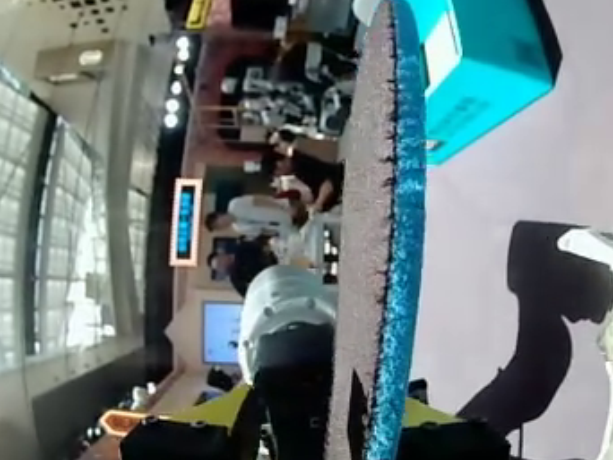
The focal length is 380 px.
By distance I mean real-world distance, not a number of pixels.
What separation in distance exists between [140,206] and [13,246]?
2.289 metres

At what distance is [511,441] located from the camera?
40.7cm

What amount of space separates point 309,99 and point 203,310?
3829 mm

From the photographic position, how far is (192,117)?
19.325 feet

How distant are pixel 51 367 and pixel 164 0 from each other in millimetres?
6087

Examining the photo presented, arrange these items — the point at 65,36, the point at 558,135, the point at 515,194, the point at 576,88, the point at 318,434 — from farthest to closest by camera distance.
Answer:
the point at 65,36
the point at 515,194
the point at 558,135
the point at 576,88
the point at 318,434

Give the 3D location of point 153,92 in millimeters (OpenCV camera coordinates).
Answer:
(-2550, -2321, 5650)

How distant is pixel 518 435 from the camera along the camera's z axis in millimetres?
394

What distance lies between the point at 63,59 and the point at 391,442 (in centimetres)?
716.0

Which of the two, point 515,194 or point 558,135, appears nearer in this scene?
point 558,135

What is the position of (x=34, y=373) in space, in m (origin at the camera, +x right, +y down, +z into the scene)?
(-4.039, 2.043, 4.226)

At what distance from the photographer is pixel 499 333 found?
48.5cm

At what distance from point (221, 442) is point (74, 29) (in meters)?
7.186

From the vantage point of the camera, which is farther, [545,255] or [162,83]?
[162,83]

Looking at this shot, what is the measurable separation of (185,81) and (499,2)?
6.193 metres

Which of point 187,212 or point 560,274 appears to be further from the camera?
point 187,212

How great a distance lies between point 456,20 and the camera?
1.181 feet

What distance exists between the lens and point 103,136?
5.563 metres

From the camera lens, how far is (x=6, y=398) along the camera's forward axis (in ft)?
11.618

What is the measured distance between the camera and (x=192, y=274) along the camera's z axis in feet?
20.431

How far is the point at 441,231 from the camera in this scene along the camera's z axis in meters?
0.700

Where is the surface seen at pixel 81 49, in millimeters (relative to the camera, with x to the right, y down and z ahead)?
(-3823, -3129, 5074)

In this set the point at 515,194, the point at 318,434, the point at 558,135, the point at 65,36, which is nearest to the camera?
the point at 318,434
